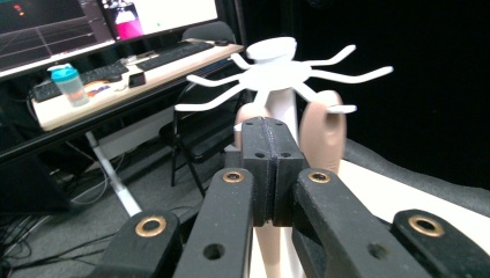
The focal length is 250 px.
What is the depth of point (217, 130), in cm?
131.5
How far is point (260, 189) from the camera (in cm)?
8.8
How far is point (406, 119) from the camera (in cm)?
121.6
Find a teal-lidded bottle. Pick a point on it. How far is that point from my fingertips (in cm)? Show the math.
Where the fingertips would meet: at (267, 143), depth ≈ 11.2 cm
Teal-lidded bottle: at (71, 83), depth ≈ 99.1 cm
Ahead = object depth − fingertip depth = 99.1 − 11.2 = 87.9 cm
Right of the fingertips ≈ -70.1 cm
Down from the fingertips ≈ -22.2 cm
Straight-line distance = √(ahead² + right² + down²) = √(87.9² + (-70.1)² + (-22.2)²) = 114.6 cm
